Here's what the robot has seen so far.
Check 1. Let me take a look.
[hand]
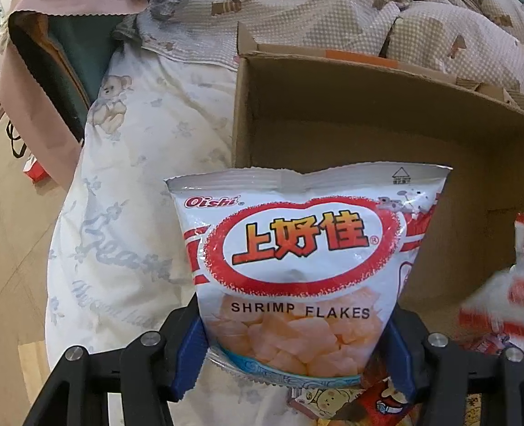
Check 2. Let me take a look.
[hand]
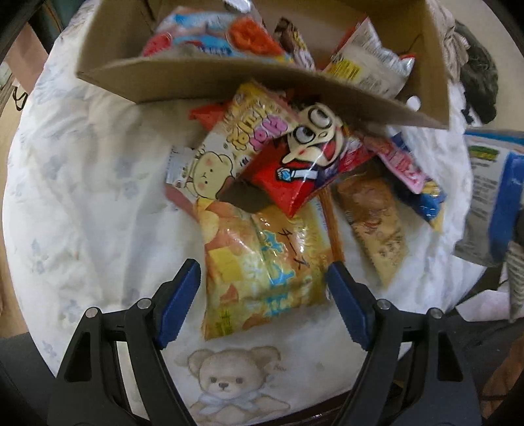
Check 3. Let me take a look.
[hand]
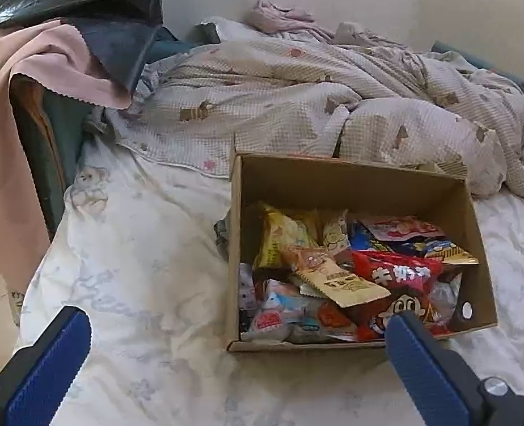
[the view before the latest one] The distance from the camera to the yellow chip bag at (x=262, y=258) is 3.8 inches.
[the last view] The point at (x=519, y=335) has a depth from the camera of 14.2 inches.
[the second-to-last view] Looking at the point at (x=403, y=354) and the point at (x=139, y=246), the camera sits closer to the point at (x=139, y=246).
